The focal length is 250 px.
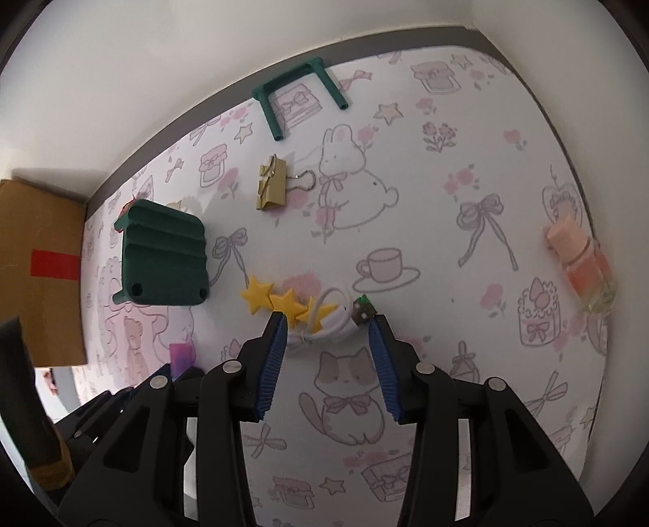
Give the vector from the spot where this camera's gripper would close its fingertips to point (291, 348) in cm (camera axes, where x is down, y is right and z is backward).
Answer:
(1.4, -2.0, -0.5)

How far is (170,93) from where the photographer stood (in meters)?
0.181

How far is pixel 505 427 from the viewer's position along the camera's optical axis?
0.145 feet

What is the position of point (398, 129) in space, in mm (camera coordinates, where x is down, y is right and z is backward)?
(-77, 44, -128)

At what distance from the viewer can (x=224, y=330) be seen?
150 mm

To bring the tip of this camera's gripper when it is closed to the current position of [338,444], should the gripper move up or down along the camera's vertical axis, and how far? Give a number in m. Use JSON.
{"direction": "down", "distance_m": 0.072}

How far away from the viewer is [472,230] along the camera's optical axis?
110mm

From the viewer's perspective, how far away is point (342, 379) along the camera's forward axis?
123 millimetres

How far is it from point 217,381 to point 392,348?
0.062 metres

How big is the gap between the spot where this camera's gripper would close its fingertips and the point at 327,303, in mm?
14

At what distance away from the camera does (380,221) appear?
126mm

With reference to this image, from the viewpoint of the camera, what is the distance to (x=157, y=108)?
192mm

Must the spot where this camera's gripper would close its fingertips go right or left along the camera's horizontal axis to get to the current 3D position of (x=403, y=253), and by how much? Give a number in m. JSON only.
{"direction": "right", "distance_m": 0.038}

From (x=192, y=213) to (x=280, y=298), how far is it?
10.4 centimetres

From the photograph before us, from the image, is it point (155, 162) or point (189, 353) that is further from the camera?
point (155, 162)

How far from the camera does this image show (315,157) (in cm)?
14.2

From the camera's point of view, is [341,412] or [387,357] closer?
[387,357]

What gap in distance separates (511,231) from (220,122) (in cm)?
22.5

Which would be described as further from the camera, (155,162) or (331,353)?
(155,162)

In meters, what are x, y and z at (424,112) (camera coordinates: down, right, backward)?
(-0.090, 0.061, -0.124)

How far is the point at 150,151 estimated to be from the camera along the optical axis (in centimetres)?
21.6

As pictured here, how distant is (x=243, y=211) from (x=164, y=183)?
0.364 ft

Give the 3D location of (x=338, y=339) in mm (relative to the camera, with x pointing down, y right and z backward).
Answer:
(41, 7, -125)

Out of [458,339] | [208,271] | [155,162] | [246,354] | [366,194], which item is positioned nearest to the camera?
[246,354]

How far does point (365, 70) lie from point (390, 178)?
93mm

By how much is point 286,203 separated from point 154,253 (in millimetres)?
87

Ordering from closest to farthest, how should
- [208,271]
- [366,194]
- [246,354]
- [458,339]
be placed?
1. [246,354]
2. [458,339]
3. [366,194]
4. [208,271]
